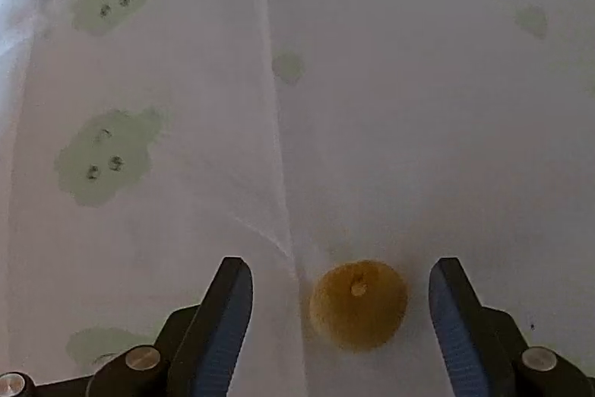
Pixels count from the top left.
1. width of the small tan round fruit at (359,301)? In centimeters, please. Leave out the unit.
2.6
